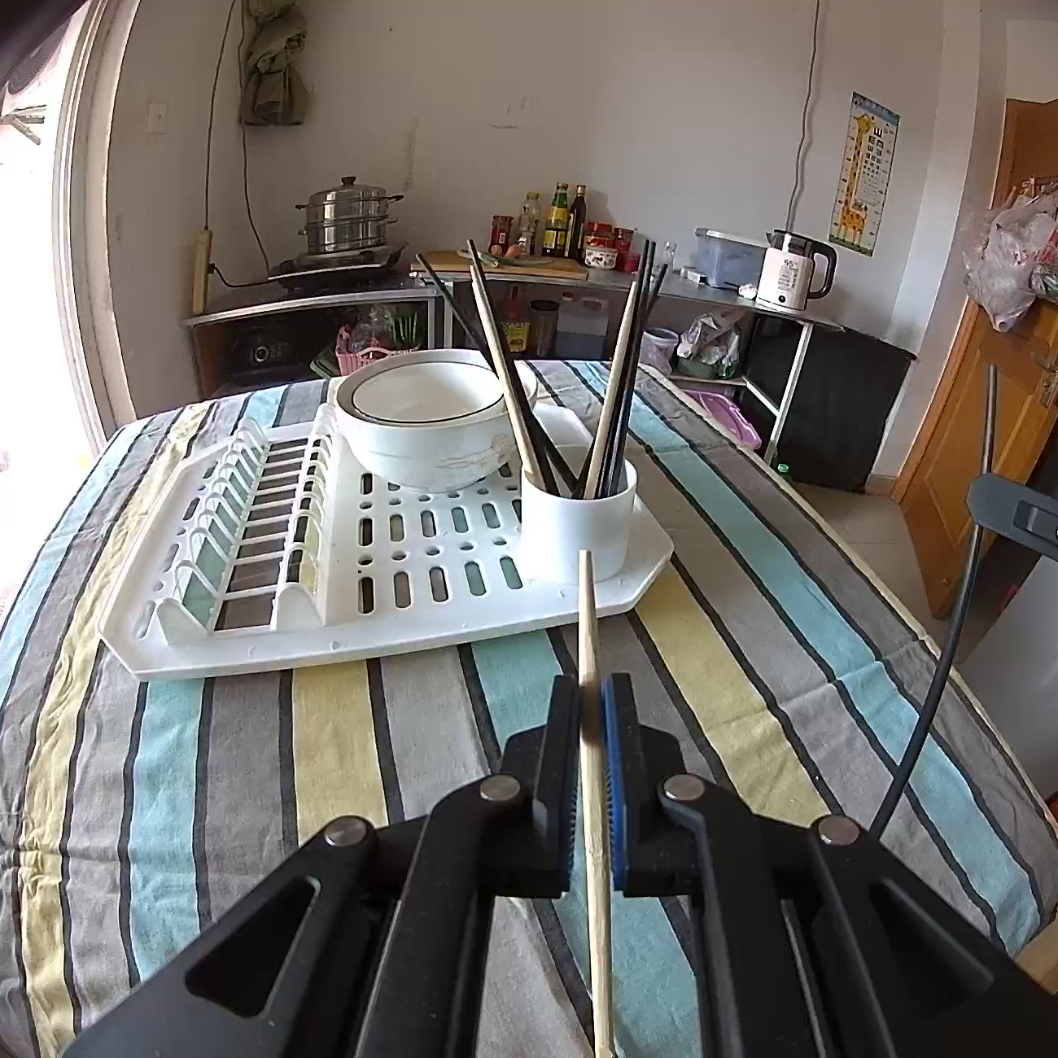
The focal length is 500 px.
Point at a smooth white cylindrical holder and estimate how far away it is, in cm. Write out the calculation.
Pixel: (557, 526)
Edge pixels: (521, 520), (631, 524)
Size in pixels = sqrt((631 - 521)**2 + (524 - 520)**2) = 110 px
Real size ~ 6.5 cm
Distance from the camera = focal length * real size / size in pixels = 500 * 6.5 / 110 = 29.5 cm
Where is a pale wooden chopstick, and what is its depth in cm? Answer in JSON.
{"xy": [503, 373], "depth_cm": 28.0}
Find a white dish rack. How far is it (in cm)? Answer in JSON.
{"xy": [277, 553], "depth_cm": 29.3}
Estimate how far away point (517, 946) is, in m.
0.155
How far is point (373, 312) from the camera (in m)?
1.108
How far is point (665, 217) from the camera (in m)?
1.371
